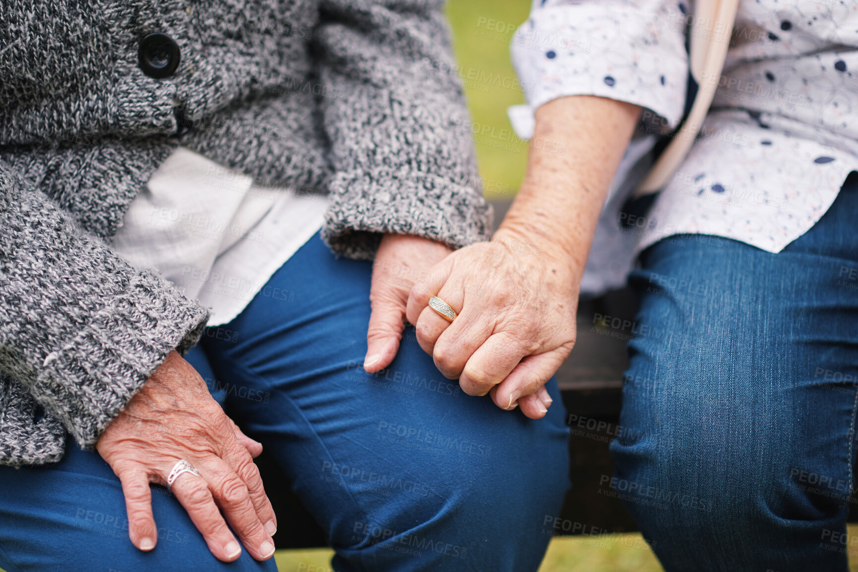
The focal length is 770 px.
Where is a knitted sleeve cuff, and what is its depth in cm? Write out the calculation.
Location: (117, 355)
Edge pixels: (55, 413), (178, 293)
Size in the image = sqrt((178 - 55)^2 + (413 - 293)^2) = 172 px
Real size ≈ 11.7 cm
Depth = focal length * real size / size in the image = 770 * 11.7 / 172 = 52.4 cm
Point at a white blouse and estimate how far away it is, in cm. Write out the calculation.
Location: (217, 231)
Edge pixels: (123, 220), (308, 239)
Size in the image = sqrt((308 - 123)^2 + (239 - 220)^2) = 186 px
Real size ≈ 15.4 cm
Depth = focal length * real size / size in the image = 770 * 15.4 / 186 = 63.8 cm
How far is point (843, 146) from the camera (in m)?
0.66
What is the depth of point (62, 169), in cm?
57.2
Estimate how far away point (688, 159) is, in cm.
73.1
